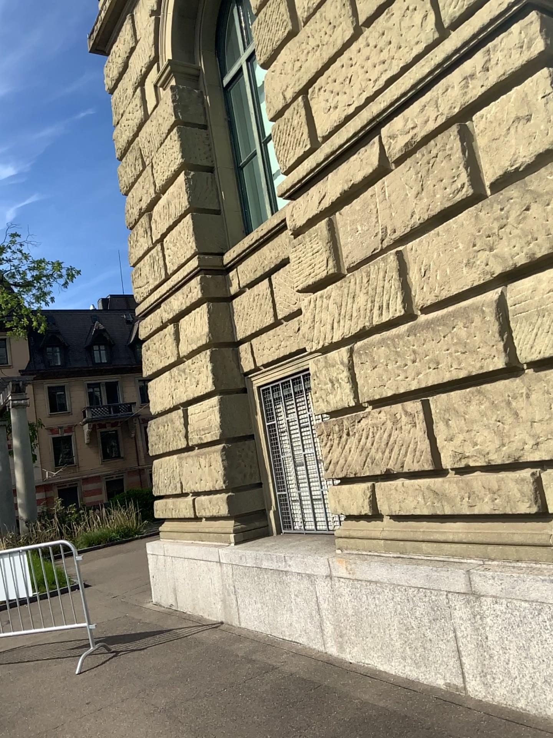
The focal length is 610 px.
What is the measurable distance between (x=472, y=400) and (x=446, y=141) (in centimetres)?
154

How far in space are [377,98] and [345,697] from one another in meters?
3.87

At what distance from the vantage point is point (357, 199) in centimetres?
437

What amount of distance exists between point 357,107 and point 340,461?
2.54 metres

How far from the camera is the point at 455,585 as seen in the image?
139 inches

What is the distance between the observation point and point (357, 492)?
4.44m

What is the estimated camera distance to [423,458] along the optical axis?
389cm

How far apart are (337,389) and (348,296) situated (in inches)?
27.1

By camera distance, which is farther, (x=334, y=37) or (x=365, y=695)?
(x=334, y=37)

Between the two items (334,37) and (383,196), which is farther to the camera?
(334,37)

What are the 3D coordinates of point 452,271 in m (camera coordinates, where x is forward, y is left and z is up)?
(3.66, -1.05, 0.54)

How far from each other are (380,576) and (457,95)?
302 centimetres

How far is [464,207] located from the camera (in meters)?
3.58

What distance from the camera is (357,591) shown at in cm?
422

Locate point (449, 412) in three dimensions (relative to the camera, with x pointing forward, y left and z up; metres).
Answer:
(3.70, -1.05, -0.31)

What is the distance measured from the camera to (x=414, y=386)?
3.92 meters

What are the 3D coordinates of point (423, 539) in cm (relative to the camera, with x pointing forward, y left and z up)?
(393, -95, -114)

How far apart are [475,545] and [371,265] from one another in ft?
6.32

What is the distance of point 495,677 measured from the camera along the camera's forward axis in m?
3.33

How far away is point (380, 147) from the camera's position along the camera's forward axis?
4125 millimetres
